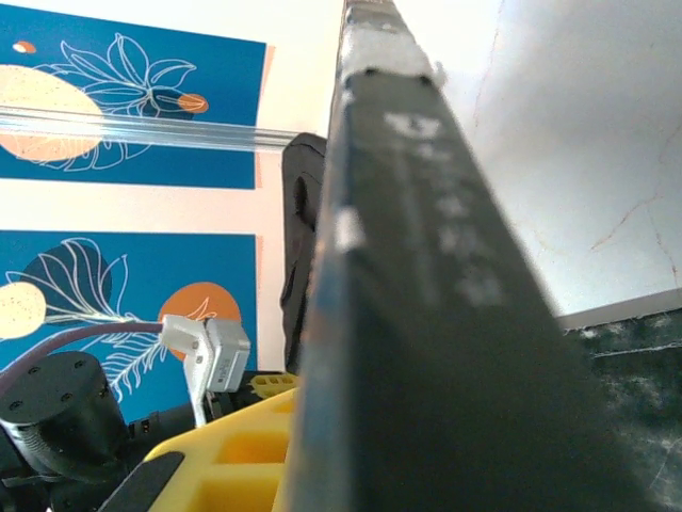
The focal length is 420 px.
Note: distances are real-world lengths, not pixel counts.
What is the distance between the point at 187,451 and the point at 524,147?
0.277 metres

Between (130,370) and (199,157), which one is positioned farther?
(199,157)

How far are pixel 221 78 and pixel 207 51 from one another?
0.223ft

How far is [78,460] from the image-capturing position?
25.3 centimetres

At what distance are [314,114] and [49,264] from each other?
61.1 centimetres

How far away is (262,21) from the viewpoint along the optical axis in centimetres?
68.6

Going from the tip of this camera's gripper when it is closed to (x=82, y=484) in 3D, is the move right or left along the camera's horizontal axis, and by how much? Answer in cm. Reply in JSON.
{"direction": "left", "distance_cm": 16.5}

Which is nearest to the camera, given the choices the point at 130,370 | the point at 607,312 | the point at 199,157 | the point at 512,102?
the point at 607,312

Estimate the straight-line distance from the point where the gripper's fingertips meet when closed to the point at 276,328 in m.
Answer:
0.781

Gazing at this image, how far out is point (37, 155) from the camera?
844 mm

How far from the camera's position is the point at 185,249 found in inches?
33.97

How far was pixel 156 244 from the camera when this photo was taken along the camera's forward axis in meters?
0.851

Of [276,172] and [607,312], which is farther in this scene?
[276,172]

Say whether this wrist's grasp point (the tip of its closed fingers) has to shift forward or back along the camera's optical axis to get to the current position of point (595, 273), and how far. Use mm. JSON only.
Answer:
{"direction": "forward", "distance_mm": 128}

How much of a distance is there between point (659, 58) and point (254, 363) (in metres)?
0.770

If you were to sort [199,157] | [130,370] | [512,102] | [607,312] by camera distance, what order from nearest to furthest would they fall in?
[607,312] → [512,102] → [130,370] → [199,157]

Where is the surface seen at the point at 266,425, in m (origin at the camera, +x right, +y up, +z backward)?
(-0.013, -0.029, -0.073)

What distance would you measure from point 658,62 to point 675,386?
14.4 centimetres

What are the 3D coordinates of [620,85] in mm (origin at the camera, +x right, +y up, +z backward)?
(142, 86, -208)

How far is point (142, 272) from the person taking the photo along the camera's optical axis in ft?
2.713

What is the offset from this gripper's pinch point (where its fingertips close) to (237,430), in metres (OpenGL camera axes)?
(-0.019, 0.004, 0.024)

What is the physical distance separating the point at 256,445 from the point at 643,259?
20.4 cm

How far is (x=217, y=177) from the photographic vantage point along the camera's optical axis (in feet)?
3.049

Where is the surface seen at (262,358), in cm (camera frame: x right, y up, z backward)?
(-15.1, -20.4, -83.1)

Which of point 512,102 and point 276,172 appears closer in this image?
point 512,102

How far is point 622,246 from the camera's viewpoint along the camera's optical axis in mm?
206

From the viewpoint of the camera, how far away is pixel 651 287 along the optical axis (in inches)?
7.55
